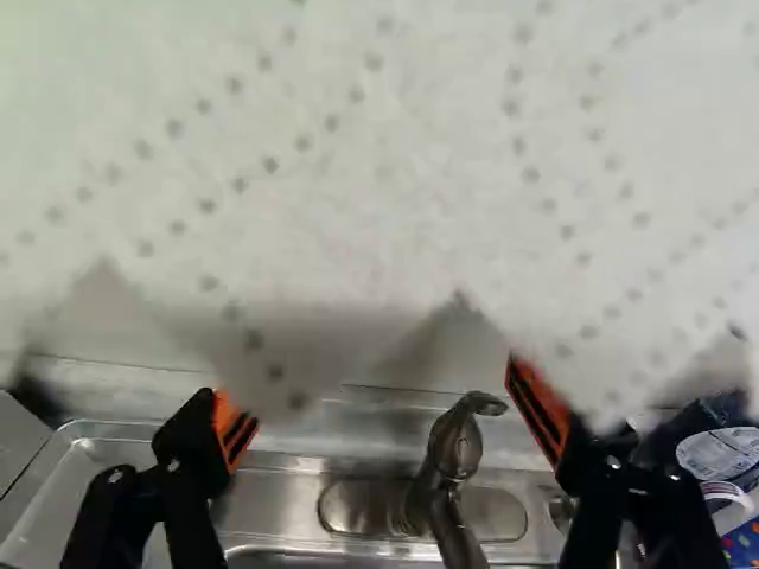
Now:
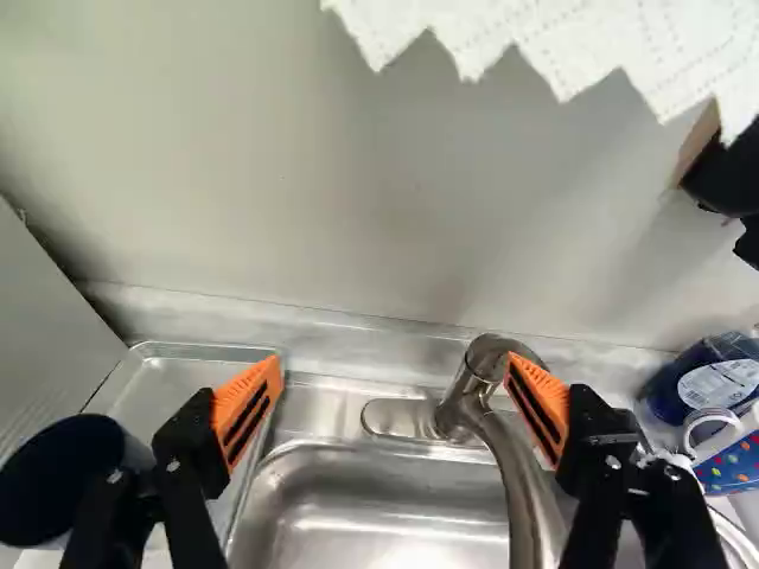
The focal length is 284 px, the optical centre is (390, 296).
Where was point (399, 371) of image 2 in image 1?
[364, 444]
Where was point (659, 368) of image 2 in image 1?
[655, 429]
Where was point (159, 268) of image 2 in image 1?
[86, 341]
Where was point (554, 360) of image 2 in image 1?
hidden
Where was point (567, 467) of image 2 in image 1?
on the gripper
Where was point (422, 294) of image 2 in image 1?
[385, 361]
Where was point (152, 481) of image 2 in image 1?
on the gripper
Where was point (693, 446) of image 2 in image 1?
hidden
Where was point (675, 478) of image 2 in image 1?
on the gripper
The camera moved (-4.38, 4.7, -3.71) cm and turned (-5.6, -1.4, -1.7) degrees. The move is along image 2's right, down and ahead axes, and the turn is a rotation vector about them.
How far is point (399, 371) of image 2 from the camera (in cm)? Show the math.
In image 1: (364, 444)
Lens distortion: small
Without the rotation = (364, 444) rotated by (5.6, 1.4, 1.7) degrees = (368, 409)
Disparity in y = 409 − 371 = 38 px
Pixels from centre = 409 − 296 = 113 px
Depth = (focal length × move down − pixels from centre × move ahead) ÷ disparity = (284 × 4.7 − 113 × (-3.71)) ÷ 38 = (1334.8 − (-419.23)) ÷ 38 = 1754.03 ÷ 38 = 46.2 cm
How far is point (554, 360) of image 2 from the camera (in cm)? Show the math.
In image 1: hidden, so can't triangulate
Estimated depth ≈ 43.2 cm
